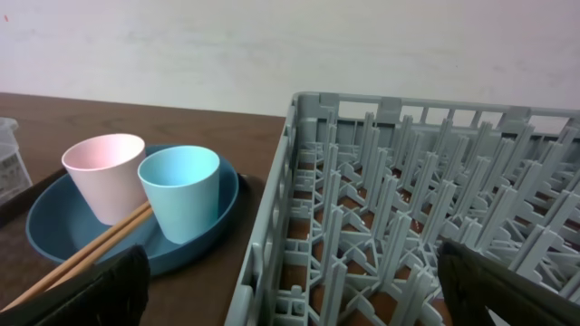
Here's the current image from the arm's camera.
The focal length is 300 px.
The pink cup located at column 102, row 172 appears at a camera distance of 27.7 centimeters.
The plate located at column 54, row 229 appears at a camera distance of 28.9 centimeters.
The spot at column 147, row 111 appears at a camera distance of 61.8 centimeters.
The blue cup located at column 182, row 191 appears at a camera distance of 25.4 centimeters.
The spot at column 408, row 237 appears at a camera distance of 31.4 centimeters.
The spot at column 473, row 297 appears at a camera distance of 7.3 centimeters.
